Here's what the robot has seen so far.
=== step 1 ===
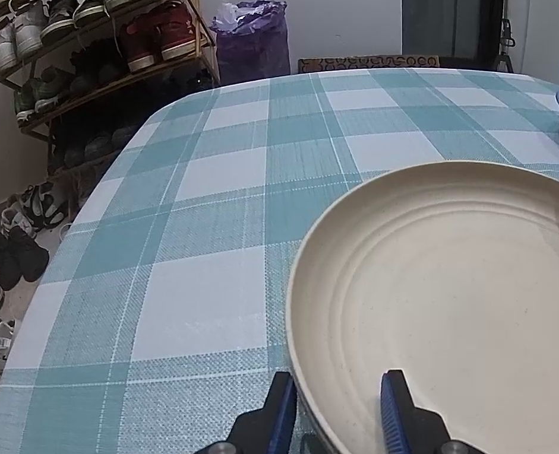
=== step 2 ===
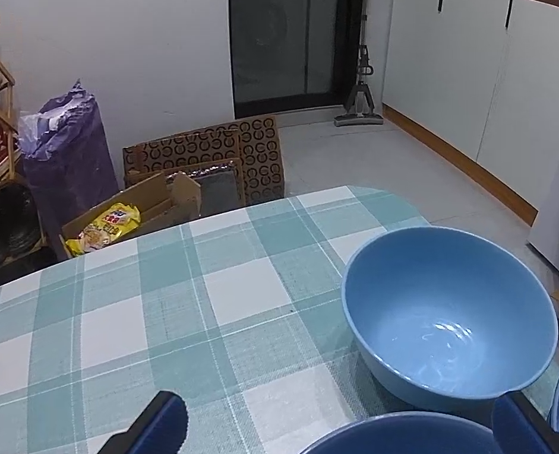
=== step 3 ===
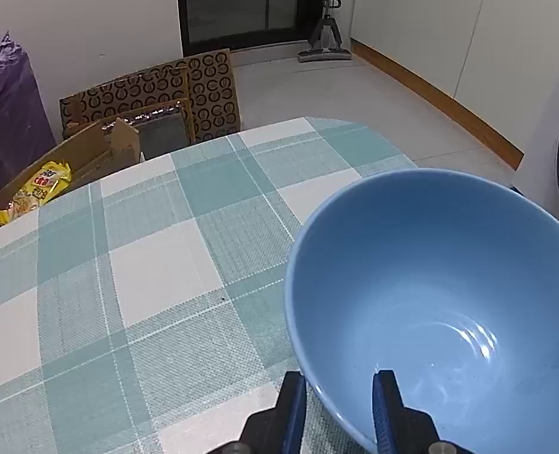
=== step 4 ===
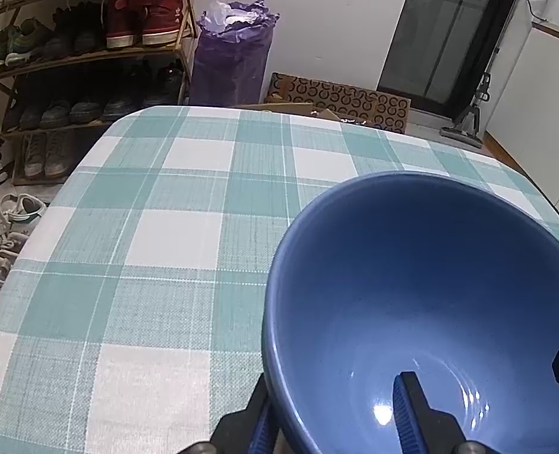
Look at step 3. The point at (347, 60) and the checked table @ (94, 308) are 1811 millimetres apart.
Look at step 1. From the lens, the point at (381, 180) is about 187 millimetres away.
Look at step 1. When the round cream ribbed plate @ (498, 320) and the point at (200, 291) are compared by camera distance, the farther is the point at (200, 291).
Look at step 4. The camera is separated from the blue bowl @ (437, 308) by 178 millimetres.
